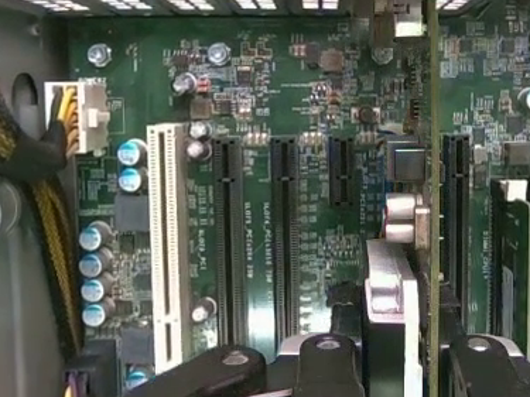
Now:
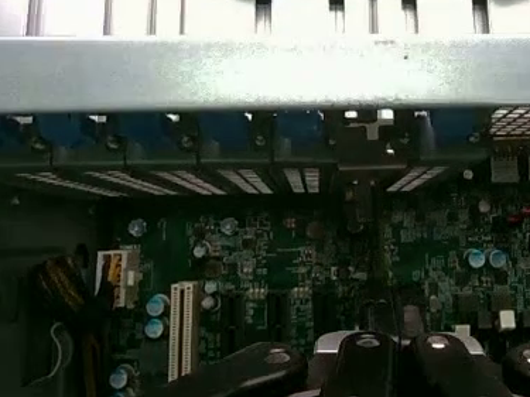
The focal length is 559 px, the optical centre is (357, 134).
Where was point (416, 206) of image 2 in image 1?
[460, 33]
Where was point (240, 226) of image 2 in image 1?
[234, 54]
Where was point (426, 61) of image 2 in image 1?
out of view
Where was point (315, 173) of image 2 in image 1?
out of view
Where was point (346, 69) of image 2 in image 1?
out of view
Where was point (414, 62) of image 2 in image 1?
out of view
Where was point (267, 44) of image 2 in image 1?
out of view
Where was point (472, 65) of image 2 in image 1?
out of view
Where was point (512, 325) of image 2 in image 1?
out of view
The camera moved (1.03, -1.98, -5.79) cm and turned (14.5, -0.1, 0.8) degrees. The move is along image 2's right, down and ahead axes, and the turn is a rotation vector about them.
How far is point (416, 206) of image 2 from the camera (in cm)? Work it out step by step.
Match in image 1: (460, 33)
Lens distortion: small
With the camera's turn undone = (460, 33) rotated by (-14.5, 0.1, -0.8) degrees = (459, 174)
Parallax in x = 459 - 416 = 43 px
Pixels from centre = 459 - 357 = 102 px
Depth = (focal length · move right - pixels from centre · move ahead) / parallax = (559 · 1.03 - 102 · (-5.79)) / 43 = (575.77 - (-590.58)) / 43 = 1166.35 / 43 = 27.1 cm
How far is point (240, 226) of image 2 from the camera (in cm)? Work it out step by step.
Match in image 1: (234, 54)
Lens distortion: small
With the camera's turn undone = (234, 54) rotated by (-14.5, 0.1, -0.8) degrees = (235, 198)
Parallax in y = 198 - 226 = -28 px
Pixels from centre = 198 - 134 = 64 px
Depth = (focal length · move down - pixels from centre · move ahead) / parallax = (559 · (-1.98) - 64 · (-5.79)) / (-28) = (-1106.82 - (-370.56)) / (-28) = -736.26 / (-28) = 26.3 cm
